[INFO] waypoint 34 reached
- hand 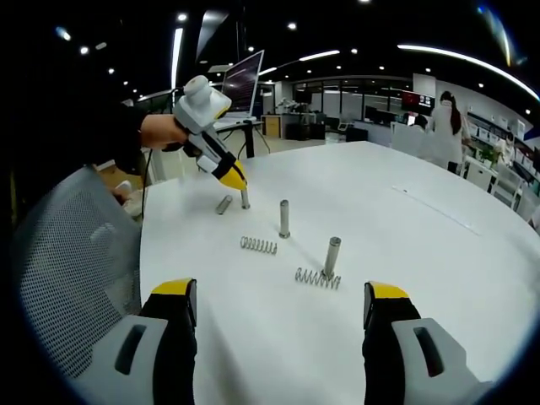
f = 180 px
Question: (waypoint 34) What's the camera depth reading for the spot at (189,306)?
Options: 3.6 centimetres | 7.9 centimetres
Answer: 7.9 centimetres

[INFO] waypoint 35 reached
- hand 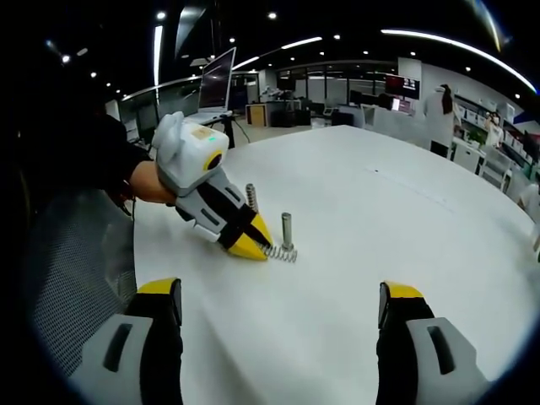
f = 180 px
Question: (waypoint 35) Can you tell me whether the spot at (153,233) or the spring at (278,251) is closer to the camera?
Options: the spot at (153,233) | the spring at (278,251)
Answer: the spring at (278,251)

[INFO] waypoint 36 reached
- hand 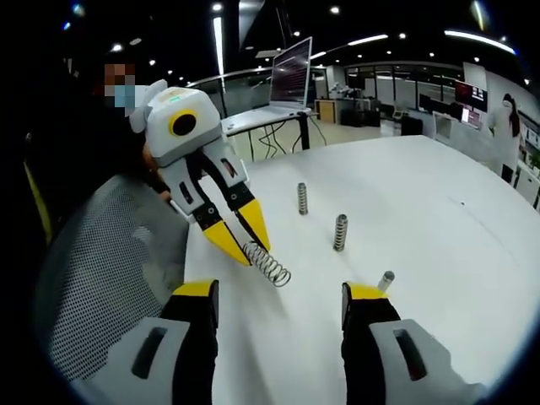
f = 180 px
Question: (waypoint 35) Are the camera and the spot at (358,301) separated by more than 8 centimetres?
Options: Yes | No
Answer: Yes

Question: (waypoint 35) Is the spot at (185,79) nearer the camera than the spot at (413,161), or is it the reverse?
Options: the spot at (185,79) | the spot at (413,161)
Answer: the spot at (413,161)

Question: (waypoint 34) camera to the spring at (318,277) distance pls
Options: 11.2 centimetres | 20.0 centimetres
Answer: 20.0 centimetres

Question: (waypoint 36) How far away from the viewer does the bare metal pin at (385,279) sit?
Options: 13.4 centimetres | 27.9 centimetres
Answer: 13.4 centimetres

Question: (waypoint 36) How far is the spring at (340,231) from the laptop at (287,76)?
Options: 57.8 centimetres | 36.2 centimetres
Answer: 57.8 centimetres

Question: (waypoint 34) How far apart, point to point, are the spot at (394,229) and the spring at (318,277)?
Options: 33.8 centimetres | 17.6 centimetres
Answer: 17.6 centimetres

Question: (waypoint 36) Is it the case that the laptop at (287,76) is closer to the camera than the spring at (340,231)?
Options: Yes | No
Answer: No

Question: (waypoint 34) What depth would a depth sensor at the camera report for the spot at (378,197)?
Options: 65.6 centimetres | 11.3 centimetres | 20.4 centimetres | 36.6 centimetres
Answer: 36.6 centimetres

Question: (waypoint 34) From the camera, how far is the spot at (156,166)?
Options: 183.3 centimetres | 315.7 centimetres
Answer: 183.3 centimetres

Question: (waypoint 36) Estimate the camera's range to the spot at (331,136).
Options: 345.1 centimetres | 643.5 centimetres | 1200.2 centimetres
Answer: 345.1 centimetres

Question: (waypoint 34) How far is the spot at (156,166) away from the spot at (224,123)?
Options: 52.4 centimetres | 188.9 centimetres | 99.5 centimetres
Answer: 188.9 centimetres

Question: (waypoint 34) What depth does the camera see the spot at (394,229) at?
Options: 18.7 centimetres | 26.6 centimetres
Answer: 26.6 centimetres

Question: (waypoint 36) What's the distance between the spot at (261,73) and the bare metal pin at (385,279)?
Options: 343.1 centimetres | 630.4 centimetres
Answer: 630.4 centimetres

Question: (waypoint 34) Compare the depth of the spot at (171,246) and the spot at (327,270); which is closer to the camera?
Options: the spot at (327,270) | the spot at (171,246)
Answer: the spot at (327,270)

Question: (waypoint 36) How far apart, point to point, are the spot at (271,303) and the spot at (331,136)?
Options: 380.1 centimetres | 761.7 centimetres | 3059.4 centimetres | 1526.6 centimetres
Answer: 380.1 centimetres

